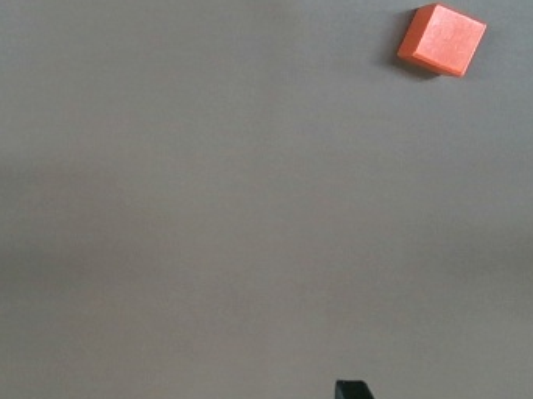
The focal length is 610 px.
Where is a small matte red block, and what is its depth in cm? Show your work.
Location: (440, 42)
Opposite edges: (410, 26), (473, 54)
Apparent span = √((473 − 410)² + (54 − 26)²) = 69 px
Actual span ≈ 5.8 cm
Depth = focal length × actual span / apparent span = 610 × 5.8 / 69 = 51.3 cm
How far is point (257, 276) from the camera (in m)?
0.61
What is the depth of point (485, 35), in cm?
55.9
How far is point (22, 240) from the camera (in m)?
0.60
